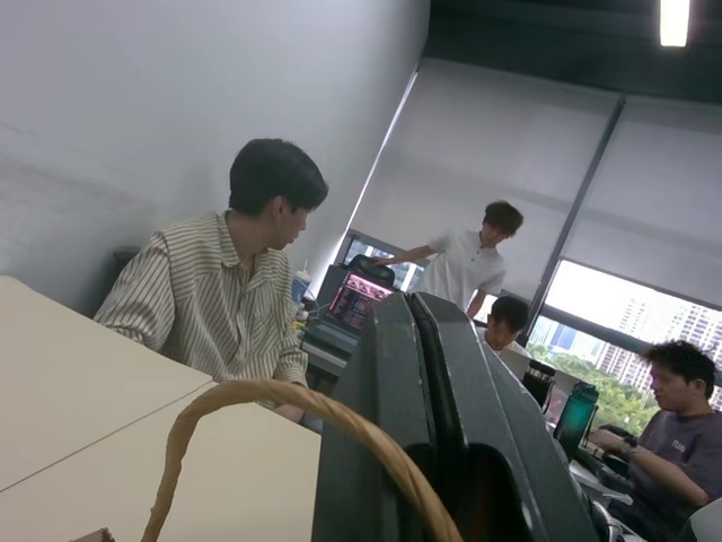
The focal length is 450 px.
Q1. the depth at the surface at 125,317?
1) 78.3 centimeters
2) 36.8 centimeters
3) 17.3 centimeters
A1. 1)

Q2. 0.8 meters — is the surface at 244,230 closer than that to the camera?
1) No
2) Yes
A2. 1)

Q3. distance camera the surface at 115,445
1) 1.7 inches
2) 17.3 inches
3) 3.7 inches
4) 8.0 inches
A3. 2)

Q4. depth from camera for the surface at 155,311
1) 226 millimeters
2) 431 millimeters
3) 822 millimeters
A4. 3)

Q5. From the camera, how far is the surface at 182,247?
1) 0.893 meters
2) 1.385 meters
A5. 1)

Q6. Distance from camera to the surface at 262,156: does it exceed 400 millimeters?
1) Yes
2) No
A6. 1)

